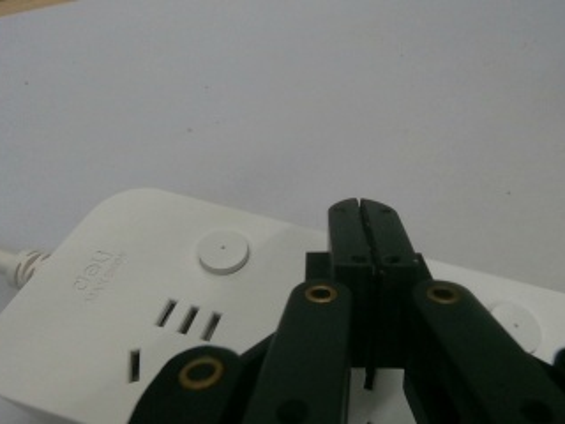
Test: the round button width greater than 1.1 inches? no
